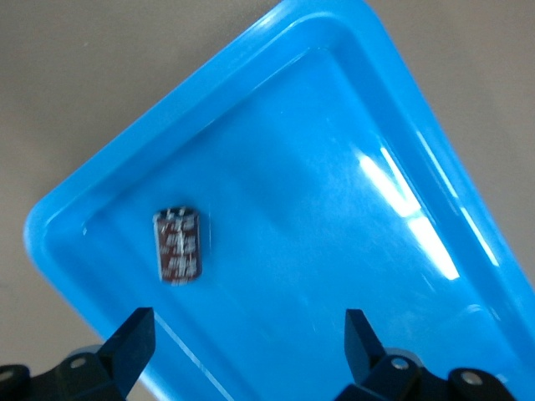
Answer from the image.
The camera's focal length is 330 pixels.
Query: What size is the dark capacitor along its longest edge?
[1] 30 mm
[2] 51 mm
[3] 18 mm
[4] 87 mm
Result: 2
Query: What does the dark capacitor measure across?
[1] 27 mm
[2] 15 mm
Result: 1
Query: Estimate depth: the dark capacitor.
[1] 420 mm
[2] 207 mm
Result: 2
